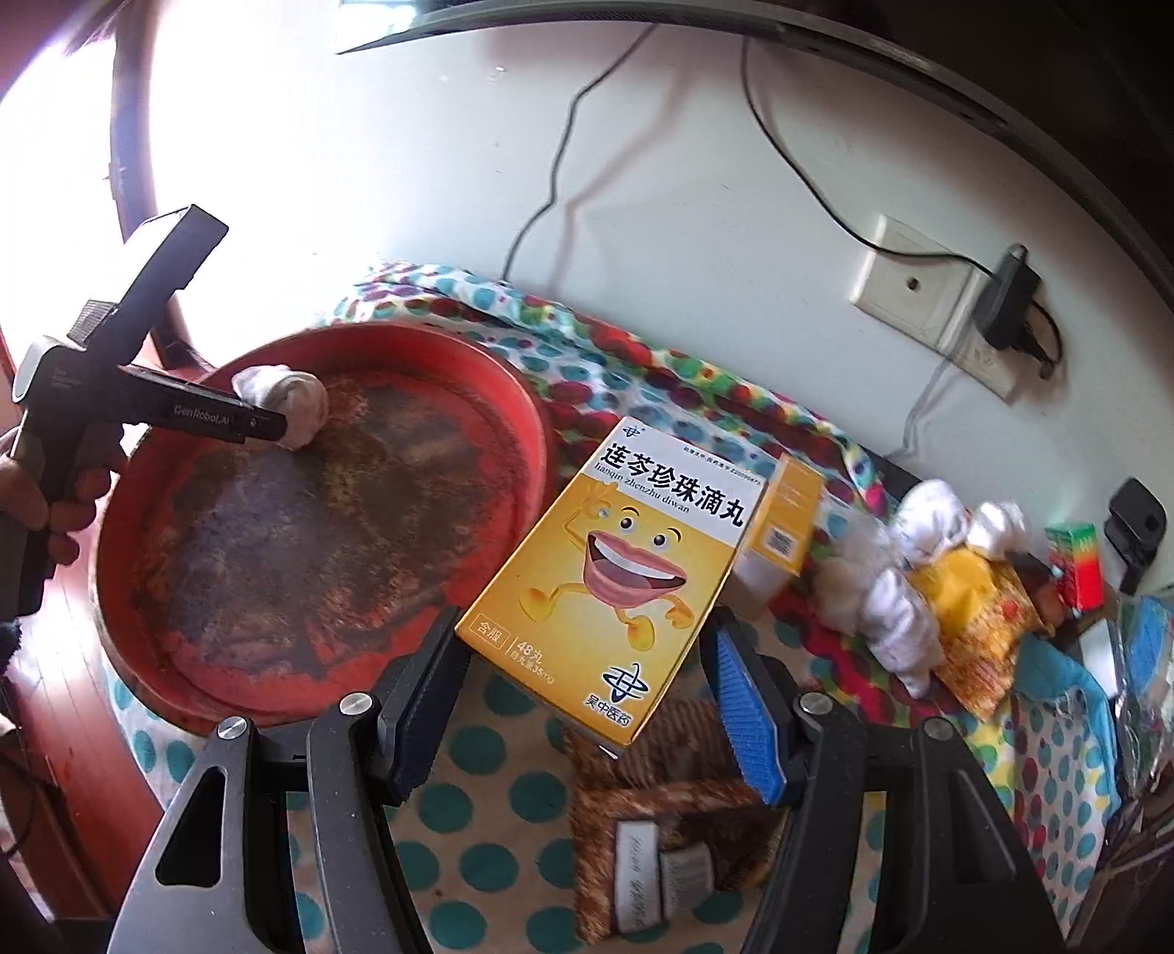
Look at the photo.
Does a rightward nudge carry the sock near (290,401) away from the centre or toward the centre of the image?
toward the centre
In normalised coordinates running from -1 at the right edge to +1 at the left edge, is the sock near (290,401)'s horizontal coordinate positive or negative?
positive
